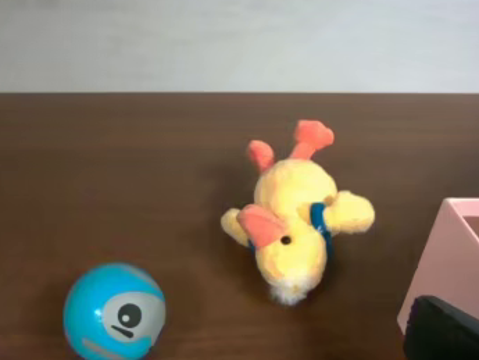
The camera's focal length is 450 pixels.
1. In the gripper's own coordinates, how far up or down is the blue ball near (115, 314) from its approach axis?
Down: 105 mm.
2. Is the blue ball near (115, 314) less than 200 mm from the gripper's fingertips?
Yes.
